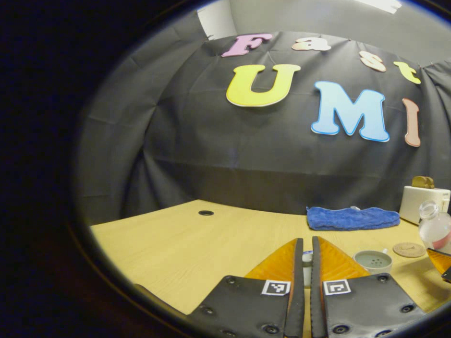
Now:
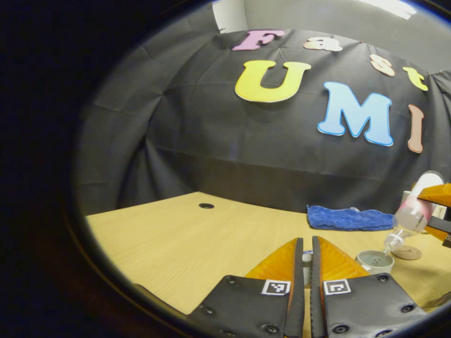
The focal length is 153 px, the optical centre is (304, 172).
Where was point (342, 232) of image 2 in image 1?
[342, 232]
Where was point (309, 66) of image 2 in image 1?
[298, 67]
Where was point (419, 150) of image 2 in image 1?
[416, 144]
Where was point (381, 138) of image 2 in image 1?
[376, 134]
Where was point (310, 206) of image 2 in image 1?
[310, 208]
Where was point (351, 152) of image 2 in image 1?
[347, 151]
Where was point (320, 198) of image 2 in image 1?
[319, 198]
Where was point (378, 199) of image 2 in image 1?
[378, 197]
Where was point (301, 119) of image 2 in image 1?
[294, 121]
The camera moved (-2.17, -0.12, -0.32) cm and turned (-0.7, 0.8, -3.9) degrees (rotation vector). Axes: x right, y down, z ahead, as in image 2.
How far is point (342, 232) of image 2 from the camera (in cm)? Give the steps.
Match in image 1: (342, 232)
Lens distortion: too large to triangulate
Estimated depth ≈ 46.0 cm
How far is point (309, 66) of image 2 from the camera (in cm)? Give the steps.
Match in image 1: (298, 67)
Lens distortion: too large to triangulate
Estimated depth ≈ 64.4 cm
